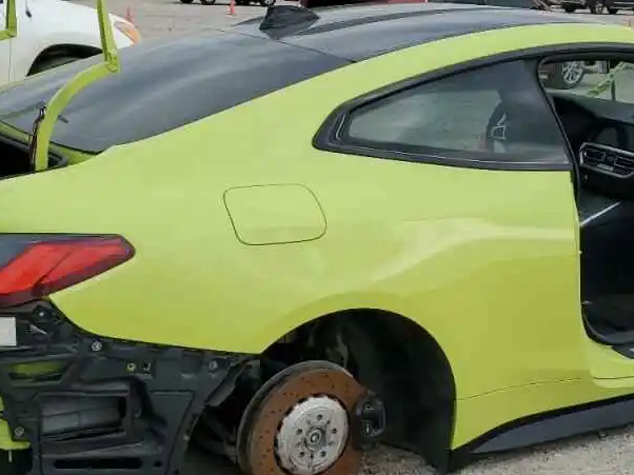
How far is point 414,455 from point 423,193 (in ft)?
3.21

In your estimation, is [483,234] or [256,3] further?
[256,3]

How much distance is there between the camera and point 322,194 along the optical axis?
2.77 meters

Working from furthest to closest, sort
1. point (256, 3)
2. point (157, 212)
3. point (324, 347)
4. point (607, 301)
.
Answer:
point (256, 3) > point (607, 301) > point (324, 347) > point (157, 212)

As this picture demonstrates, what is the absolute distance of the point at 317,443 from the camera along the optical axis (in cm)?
297

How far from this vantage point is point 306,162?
2.79 meters

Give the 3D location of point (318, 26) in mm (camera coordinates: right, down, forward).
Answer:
(7, -704, 3523)

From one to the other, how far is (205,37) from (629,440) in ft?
6.71

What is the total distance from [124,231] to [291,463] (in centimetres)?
88

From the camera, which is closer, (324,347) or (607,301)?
(324,347)

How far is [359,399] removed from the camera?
2996 millimetres

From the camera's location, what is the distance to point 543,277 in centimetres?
308

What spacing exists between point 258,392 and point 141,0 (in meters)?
33.5

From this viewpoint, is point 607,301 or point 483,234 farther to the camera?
point 607,301

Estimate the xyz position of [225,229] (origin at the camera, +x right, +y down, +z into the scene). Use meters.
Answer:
(-0.22, -0.02, 2.61)

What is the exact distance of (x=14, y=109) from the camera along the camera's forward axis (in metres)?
3.41

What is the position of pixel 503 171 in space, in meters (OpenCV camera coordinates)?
(0.56, -0.20, 3.09)

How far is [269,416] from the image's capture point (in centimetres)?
286

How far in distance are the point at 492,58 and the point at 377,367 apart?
1001 mm

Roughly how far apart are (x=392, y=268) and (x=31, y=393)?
0.97 m

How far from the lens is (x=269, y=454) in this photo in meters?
2.91

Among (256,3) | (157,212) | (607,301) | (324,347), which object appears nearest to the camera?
(157,212)

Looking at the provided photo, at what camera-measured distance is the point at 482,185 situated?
3025 millimetres
